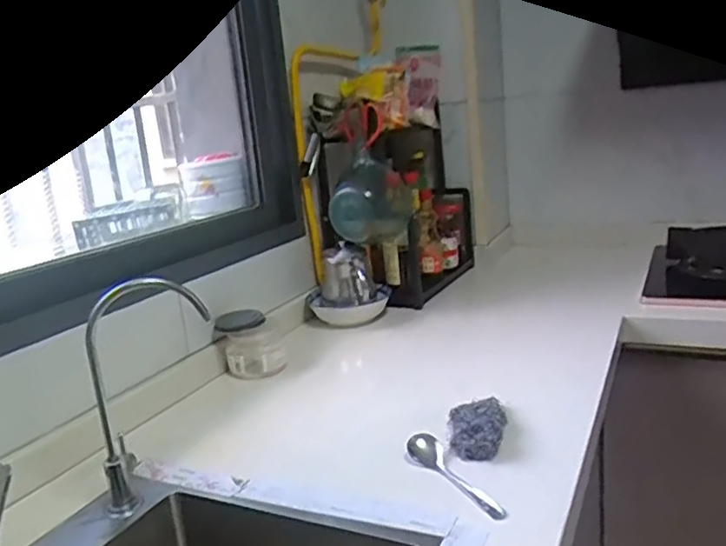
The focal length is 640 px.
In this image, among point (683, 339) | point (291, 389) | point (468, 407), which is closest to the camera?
point (468, 407)

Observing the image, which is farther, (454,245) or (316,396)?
(454,245)

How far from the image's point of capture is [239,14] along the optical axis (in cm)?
113.6

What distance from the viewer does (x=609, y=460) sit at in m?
1.29

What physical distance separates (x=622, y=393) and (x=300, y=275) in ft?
2.21

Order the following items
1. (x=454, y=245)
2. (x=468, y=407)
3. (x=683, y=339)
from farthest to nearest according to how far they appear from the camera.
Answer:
(x=454, y=245) > (x=683, y=339) > (x=468, y=407)

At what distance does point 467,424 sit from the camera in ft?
2.56

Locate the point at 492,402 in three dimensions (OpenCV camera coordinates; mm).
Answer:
(165, 164, 809)

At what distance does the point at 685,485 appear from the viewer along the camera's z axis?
127.2cm

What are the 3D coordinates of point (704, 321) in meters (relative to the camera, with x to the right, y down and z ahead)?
(0.582, 0.082, 1.085)

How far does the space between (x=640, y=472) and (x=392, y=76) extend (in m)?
0.97

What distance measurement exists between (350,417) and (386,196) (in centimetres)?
44.6

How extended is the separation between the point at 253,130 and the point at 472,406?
684 millimetres

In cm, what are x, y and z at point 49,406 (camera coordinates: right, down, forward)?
(-40.6, 17.3, 82.5)

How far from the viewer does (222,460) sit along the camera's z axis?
3.768ft

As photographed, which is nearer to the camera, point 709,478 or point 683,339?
point 683,339

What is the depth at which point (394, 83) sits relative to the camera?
139.6 cm

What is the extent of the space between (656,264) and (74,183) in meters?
1.48

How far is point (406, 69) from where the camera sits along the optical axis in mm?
1413

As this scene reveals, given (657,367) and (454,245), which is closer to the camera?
(657,367)

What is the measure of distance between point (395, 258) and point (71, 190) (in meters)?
0.95

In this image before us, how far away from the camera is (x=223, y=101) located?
1261 millimetres

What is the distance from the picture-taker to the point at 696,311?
3.607 feet
